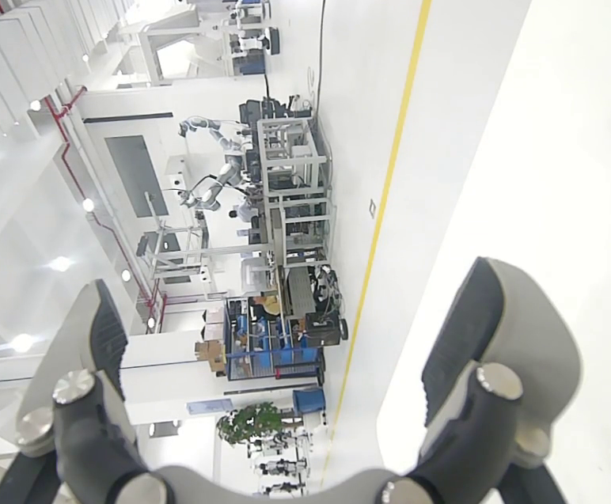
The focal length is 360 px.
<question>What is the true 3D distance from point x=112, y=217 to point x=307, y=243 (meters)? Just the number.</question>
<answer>3.89</answer>
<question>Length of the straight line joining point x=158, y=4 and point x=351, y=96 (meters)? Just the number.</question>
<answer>4.26</answer>
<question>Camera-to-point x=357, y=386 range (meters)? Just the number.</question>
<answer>3.80</answer>
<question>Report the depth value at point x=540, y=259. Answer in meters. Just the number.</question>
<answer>0.30</answer>
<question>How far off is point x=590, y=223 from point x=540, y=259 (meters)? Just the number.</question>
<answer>0.05</answer>
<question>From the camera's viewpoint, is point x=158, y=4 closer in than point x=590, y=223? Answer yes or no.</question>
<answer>No</answer>
